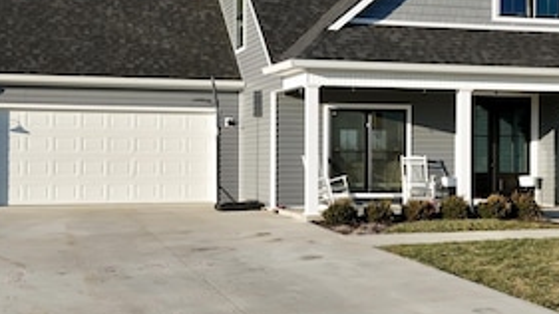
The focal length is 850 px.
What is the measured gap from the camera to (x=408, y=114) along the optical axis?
57.5 feet

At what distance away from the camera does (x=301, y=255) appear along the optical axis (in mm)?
10903

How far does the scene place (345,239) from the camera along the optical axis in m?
12.3

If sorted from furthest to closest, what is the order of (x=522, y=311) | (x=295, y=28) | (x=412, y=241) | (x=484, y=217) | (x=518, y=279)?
1. (x=295, y=28)
2. (x=484, y=217)
3. (x=412, y=241)
4. (x=518, y=279)
5. (x=522, y=311)

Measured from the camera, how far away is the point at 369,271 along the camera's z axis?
9.55 m

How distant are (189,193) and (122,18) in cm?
467

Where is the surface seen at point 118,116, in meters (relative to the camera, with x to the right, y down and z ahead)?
(-3.50, -0.89, 18.80)

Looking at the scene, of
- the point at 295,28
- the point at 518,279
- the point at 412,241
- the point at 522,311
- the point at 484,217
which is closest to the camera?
the point at 522,311

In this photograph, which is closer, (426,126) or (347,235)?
(347,235)

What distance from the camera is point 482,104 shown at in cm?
1769

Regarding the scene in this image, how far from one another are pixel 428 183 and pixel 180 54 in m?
6.81

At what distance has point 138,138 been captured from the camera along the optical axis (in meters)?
18.9

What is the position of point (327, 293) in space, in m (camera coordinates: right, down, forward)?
(0.47, 1.34, 8.37)

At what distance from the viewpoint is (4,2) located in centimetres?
2031

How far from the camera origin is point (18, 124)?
18243 millimetres

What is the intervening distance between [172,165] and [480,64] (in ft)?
24.4

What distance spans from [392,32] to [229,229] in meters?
4.91

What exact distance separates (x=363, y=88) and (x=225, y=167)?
432 cm

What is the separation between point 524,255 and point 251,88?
947 centimetres

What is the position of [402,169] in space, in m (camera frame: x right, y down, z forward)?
(2.53, 0.26, 17.31)

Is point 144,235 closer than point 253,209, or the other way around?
point 144,235

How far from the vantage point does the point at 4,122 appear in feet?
59.6
